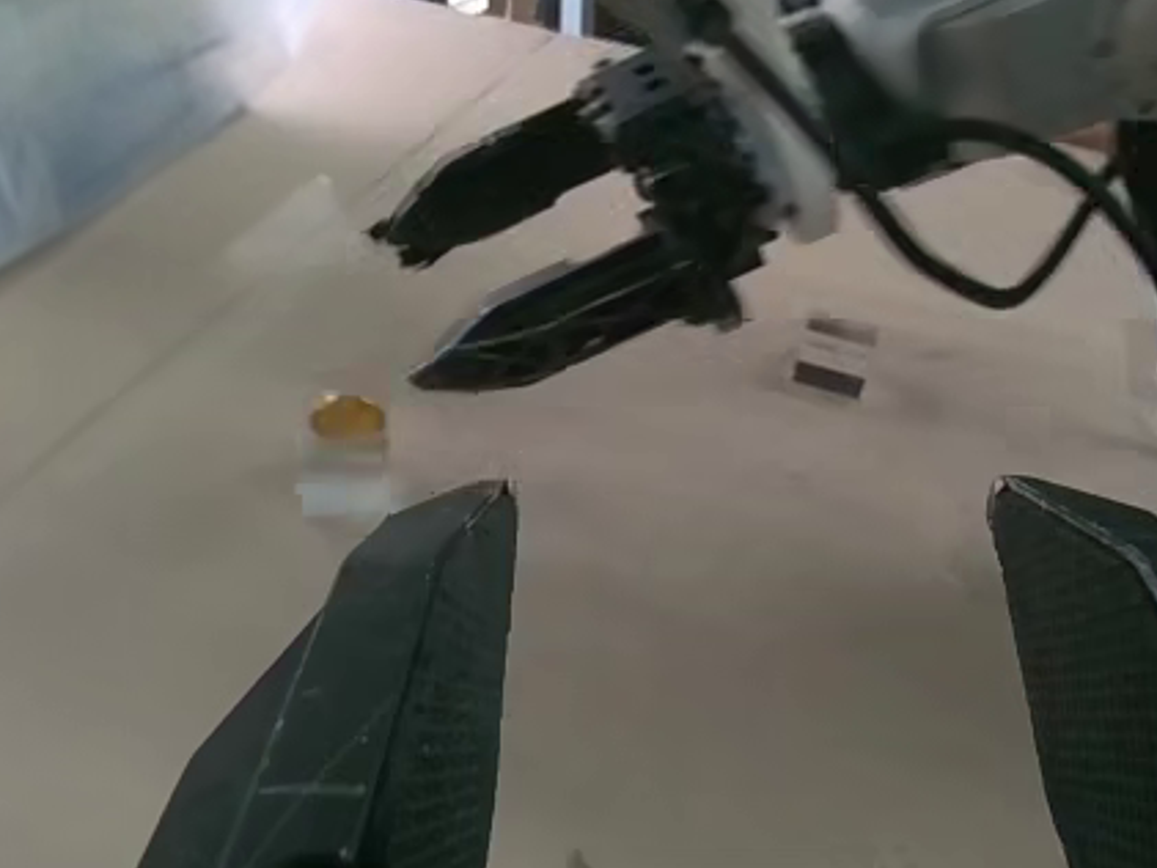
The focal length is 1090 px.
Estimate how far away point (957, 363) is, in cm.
43.1
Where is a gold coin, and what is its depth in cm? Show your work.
Pixel: (344, 416)
Endpoints: (311, 416), (383, 416)
Span in pixels = 383 - 311 = 72 px
True span ≈ 2.2 cm
Distance = focal length * true span / span in pixels = 1090 * 2.2 / 72 = 33.3 cm
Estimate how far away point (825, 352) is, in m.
0.43
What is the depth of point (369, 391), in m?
0.37
